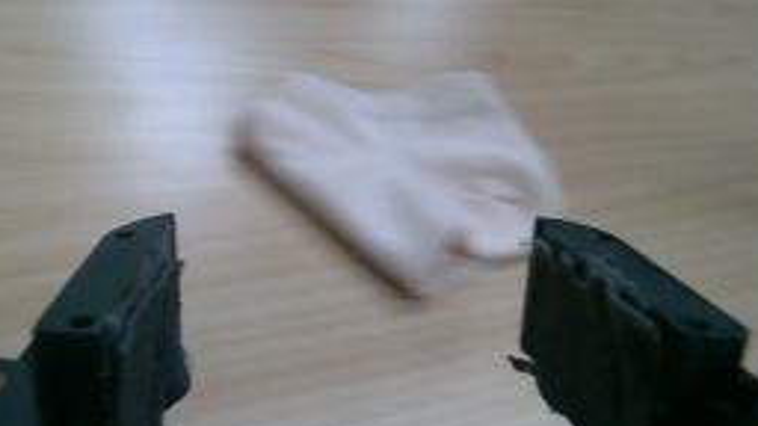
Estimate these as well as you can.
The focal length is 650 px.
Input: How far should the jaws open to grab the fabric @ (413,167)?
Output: 8.8 cm
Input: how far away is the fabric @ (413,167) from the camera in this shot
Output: 20.9 cm
